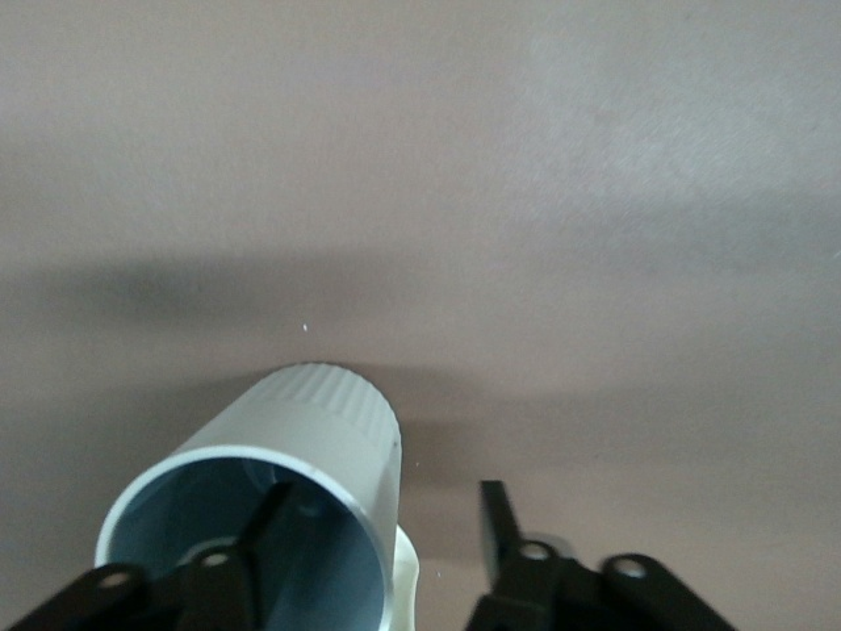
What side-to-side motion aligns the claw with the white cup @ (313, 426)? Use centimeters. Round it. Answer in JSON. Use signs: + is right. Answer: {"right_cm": -2}
